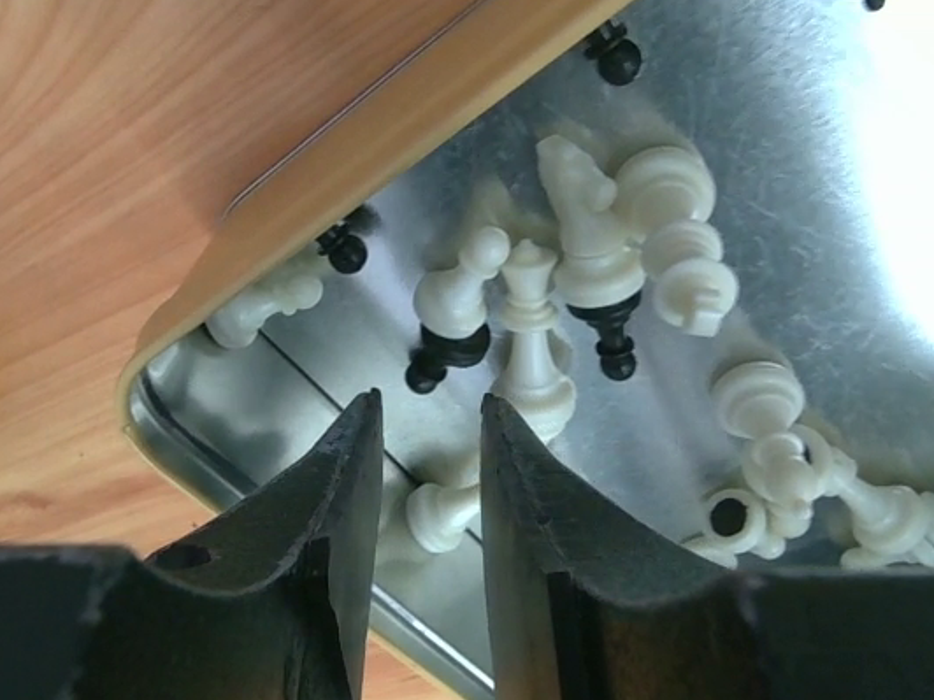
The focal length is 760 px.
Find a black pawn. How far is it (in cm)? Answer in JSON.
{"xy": [608, 318], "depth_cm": 15.4}
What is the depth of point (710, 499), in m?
0.19
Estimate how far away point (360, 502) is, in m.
0.10
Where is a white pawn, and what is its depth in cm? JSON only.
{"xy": [443, 507], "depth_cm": 18.8}
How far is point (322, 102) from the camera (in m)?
0.15
